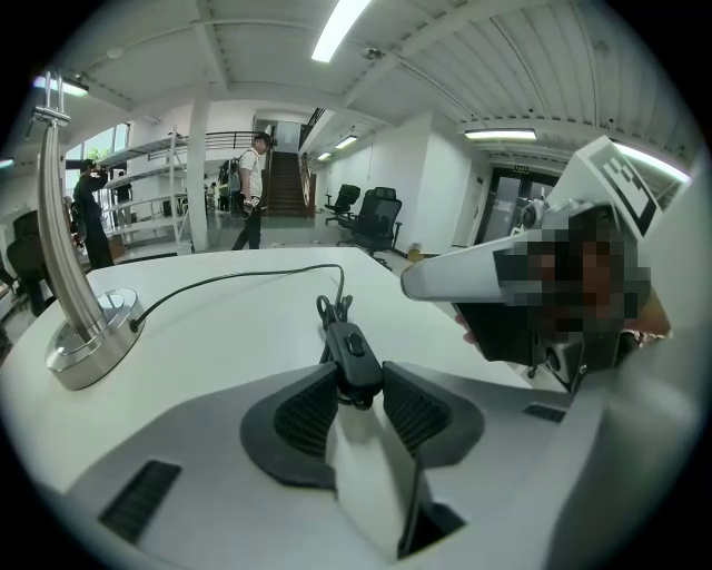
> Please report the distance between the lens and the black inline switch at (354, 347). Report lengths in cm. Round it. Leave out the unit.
11
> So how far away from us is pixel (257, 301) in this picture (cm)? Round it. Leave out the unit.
21
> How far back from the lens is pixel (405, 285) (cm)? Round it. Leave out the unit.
11
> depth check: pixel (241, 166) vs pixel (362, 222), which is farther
pixel (362, 222)
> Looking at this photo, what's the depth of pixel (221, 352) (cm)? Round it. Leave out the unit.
13
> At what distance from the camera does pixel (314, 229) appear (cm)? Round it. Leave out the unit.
343
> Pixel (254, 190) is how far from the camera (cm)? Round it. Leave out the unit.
158
